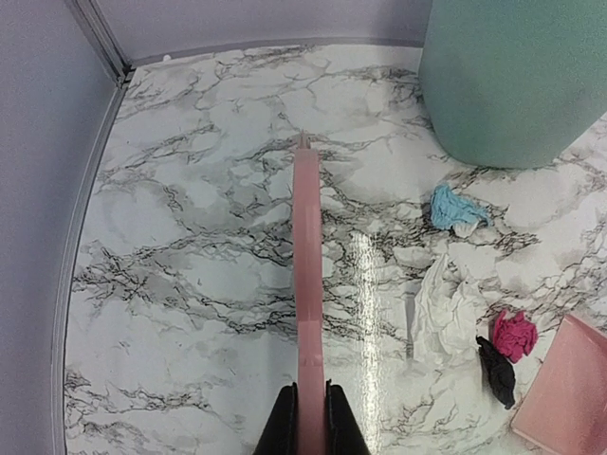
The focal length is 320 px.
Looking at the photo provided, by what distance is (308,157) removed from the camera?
121 millimetres

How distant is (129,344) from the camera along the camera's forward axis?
11.03 inches

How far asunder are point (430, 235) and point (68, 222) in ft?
1.538

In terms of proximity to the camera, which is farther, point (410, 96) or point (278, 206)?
point (410, 96)

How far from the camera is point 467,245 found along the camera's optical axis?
30.6cm

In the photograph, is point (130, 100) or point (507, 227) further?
point (130, 100)

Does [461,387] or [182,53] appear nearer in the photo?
[461,387]

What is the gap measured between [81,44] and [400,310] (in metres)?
0.580

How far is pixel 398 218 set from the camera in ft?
1.047

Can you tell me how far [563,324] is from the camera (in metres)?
0.268

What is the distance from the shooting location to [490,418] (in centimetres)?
24.2

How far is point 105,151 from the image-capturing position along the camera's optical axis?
0.369 metres

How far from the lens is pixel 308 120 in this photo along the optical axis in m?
0.367

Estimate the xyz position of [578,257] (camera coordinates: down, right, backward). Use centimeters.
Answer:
(2.9, 32.7, -29.4)

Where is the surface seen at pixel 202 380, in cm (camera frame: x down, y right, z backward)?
(13.8, -10.1, -26.8)

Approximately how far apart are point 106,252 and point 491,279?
1.385 feet

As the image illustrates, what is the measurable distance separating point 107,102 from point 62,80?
111mm

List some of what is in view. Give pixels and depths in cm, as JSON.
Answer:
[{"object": "blue scrap", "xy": [454, 208], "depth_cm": 29.1}]
